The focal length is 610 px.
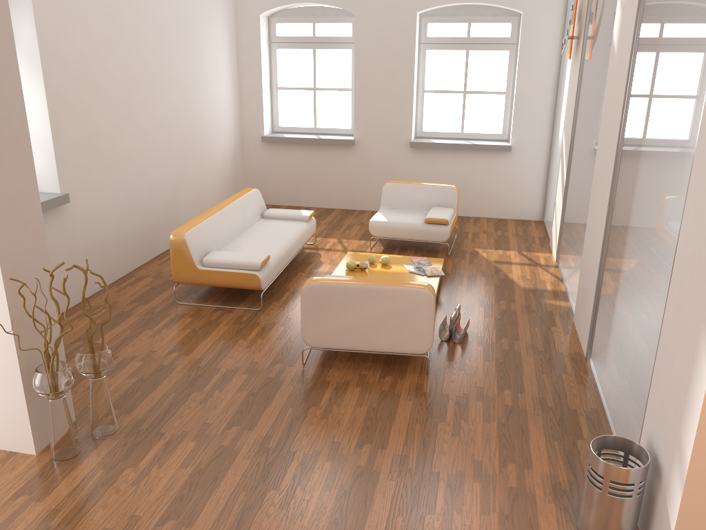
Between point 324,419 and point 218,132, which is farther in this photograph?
point 218,132

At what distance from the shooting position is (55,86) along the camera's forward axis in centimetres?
493

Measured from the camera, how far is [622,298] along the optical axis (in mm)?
3626

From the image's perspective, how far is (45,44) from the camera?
479 cm

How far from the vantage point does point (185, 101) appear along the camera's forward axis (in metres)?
7.07

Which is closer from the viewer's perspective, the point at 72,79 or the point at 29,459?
the point at 29,459

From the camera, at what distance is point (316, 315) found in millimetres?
4189

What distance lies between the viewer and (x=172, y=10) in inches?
261

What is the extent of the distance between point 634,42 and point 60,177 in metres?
4.41

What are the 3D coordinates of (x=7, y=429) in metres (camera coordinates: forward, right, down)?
(3.37, -1.90, 0.91)

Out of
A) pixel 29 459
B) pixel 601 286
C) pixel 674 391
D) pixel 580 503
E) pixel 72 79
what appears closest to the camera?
pixel 674 391

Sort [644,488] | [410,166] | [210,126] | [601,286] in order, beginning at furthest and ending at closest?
[410,166] → [210,126] → [601,286] → [644,488]

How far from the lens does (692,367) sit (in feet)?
7.78

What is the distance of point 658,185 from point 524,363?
5.83ft

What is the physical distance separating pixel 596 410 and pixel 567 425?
0.97 feet

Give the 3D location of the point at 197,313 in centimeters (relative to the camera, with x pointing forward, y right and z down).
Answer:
(524, -133, 42)

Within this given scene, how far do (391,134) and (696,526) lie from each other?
660 centimetres

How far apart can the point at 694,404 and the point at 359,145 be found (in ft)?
21.8

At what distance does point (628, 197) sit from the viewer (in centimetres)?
368

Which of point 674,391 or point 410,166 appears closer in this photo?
point 674,391

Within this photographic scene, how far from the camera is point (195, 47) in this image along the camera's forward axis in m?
7.22

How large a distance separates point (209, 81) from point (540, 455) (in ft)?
20.1

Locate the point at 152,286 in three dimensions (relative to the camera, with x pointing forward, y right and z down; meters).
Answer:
(5.84, -1.92, 0.20)
